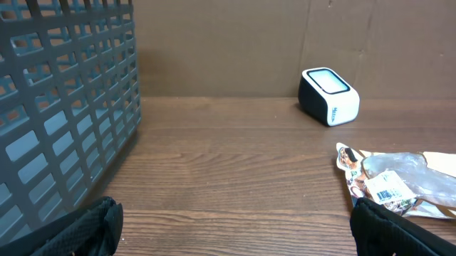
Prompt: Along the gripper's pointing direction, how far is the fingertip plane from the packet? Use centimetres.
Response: 16.4 cm

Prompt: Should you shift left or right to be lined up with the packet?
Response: Right

